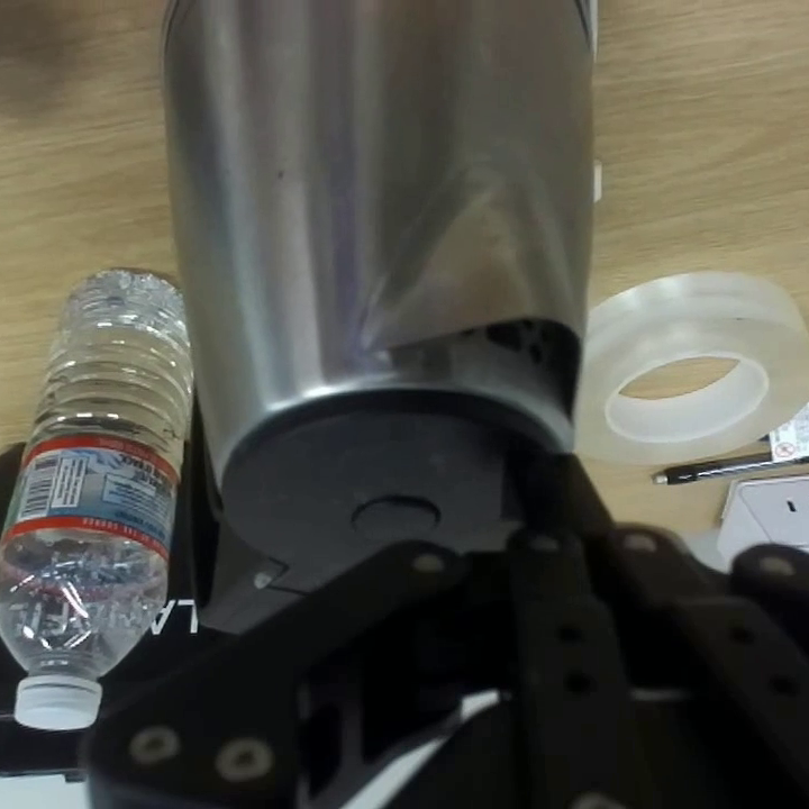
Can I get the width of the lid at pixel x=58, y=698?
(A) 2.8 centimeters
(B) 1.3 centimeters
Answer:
(A) 2.8 centimeters
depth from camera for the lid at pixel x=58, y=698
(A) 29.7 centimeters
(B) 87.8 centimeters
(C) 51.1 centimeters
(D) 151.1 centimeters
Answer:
(A) 29.7 centimeters
